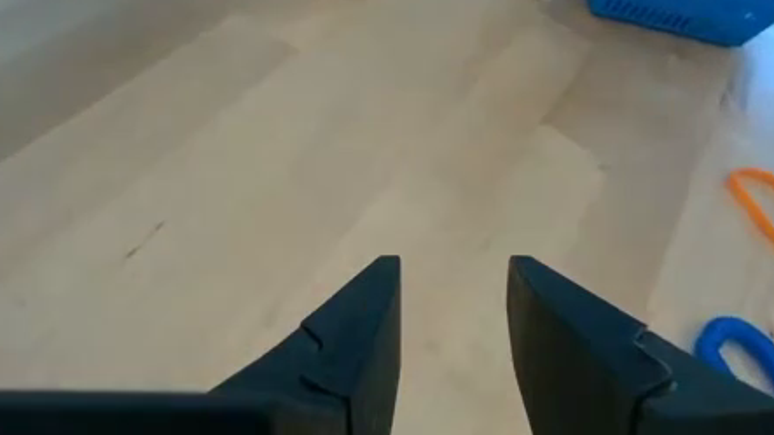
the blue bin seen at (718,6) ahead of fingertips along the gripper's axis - 32.3 centimeters.
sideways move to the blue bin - 21.5 centimeters right.
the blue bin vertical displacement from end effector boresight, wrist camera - 3.8 centimeters up.
